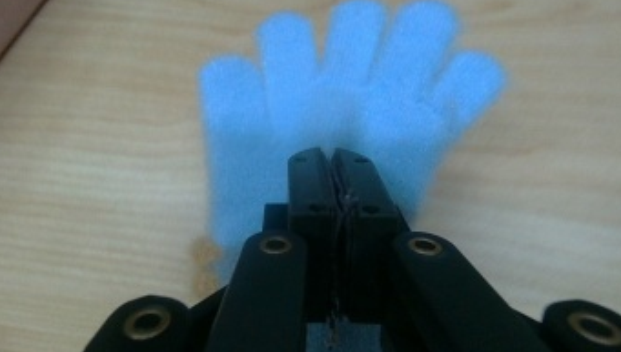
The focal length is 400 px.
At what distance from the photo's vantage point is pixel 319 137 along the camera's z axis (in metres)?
0.182

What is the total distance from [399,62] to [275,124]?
0.070 metres

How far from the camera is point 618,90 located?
0.181 meters

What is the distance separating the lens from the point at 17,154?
7.39 inches

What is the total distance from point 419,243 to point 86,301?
5.26 inches

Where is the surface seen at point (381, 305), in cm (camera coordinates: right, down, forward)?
(1.5, 2.7, 8.5)

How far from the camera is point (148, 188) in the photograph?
0.567 ft

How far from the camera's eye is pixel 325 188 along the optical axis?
9.5 centimetres

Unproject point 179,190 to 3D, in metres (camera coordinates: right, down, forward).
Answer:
(-0.058, 0.006, 0.171)

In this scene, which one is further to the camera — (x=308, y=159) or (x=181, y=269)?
(x=181, y=269)

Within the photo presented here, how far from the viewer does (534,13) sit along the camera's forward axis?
0.209 metres

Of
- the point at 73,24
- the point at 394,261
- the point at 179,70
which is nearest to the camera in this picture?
the point at 394,261

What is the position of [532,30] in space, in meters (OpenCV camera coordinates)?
(0.112, -0.073, 0.203)

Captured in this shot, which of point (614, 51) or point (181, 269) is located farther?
point (614, 51)

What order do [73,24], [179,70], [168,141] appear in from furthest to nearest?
[73,24] → [179,70] → [168,141]

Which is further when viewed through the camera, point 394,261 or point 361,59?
point 361,59

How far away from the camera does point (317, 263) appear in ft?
0.279

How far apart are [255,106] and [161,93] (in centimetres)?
5.2

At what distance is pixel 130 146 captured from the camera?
18.5 cm

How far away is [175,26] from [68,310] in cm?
16.1

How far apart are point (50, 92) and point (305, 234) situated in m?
0.197

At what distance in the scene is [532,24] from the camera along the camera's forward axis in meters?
0.205

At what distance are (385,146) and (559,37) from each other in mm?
108
